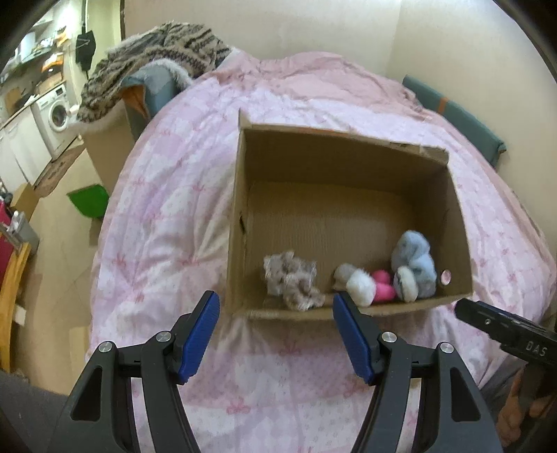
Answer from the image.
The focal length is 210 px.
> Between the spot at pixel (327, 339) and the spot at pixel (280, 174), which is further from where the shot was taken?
The spot at pixel (280, 174)
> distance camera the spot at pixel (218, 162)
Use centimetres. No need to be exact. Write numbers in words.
Thirty-eight centimetres
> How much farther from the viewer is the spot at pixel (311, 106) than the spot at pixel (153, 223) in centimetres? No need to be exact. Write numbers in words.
Forty-one centimetres
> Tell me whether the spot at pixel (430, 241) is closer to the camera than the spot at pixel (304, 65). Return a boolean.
True
